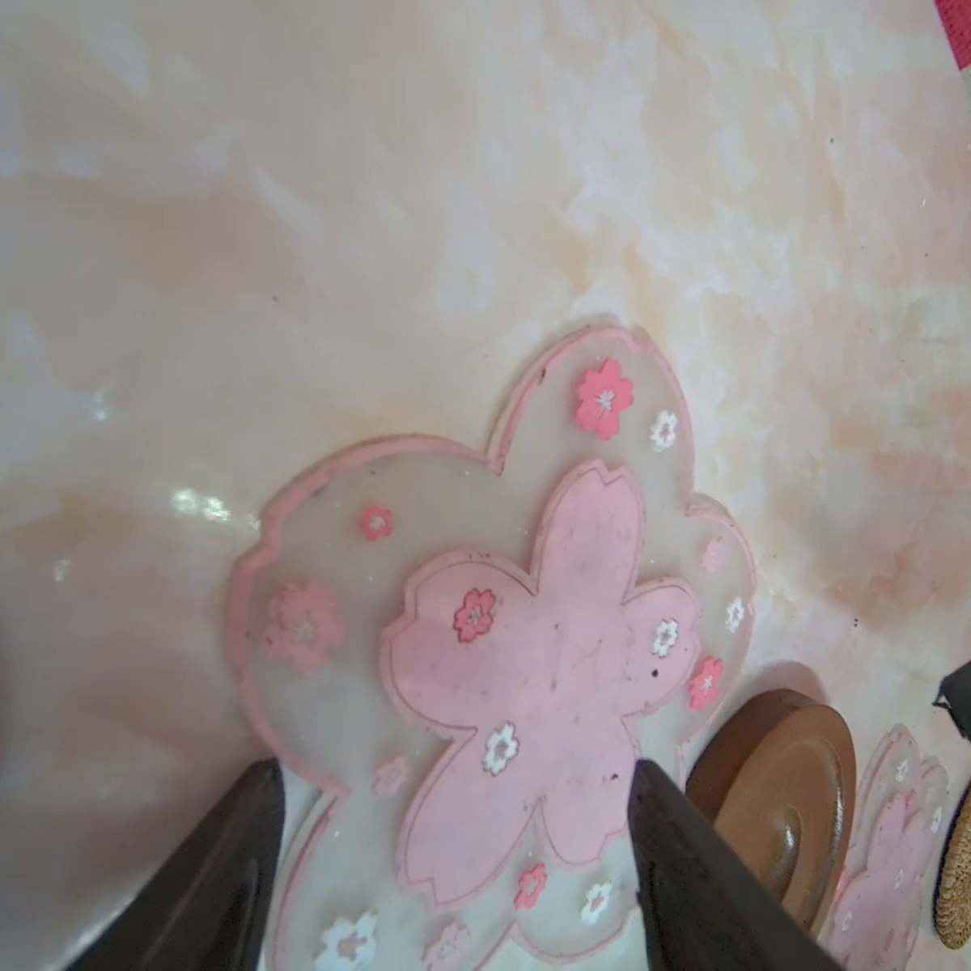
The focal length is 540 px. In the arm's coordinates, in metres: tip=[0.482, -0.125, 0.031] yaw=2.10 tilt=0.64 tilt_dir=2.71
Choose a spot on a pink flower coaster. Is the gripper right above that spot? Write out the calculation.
Pink flower coaster: at (485, 615)
Where the gripper would land: (401, 734)
Offset right in the image ≈ 0.021 m
Offset up in the image ≈ 0.019 m
Image right, in the arm's axes = (cos(yaw), sin(yaw)) = (cos(2.10), sin(2.10)) = (-0.505, 0.863)
Image up, in the arm's axes = (-sin(yaw), cos(yaw)) = (-0.863, -0.505)
Move = offset right × image right + offset up × image up = 0.021 × (-0.505, 0.863) + 0.019 × (-0.863, -0.505) = (-0.027, 0.009) m
Goal = tip + move = (0.482, -0.125) + (-0.027, 0.009) = (0.455, -0.116) m
Distance to move = √((-0.027)² + 0.009²) = 0.028 m
Lined up (within 0.02 m)? 0.028 ≥ 0.02, so no
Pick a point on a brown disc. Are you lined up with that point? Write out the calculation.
Brown disc: at (770, 780)
Where the gripper would land: (401, 734)
Offset right in the image ≈ 0.130 m
Offset up in the image ≈ -0.052 m
Image right, in the arm's axes = (cos(yaw), sin(yaw)) = (cos(2.10), sin(2.10)) = (-0.505, 0.863)
Image up, in the arm's axes = (-sin(yaw), cos(yaw)) = (-0.863, -0.505)
Move = offset right × image right + offset up × image up = 0.130 × (-0.505, 0.863) + (-0.052) × (-0.863, -0.505) = (-0.021, 0.138) m
Goal = tip + move = (0.482, -0.125) + (-0.021, 0.138) = (0.461, 0.013) m
Distance to move = √((-0.021)² + 0.138²) = 0.140 m
Lined up (within 0.02 m)? 0.140 ≥ 0.02, so no
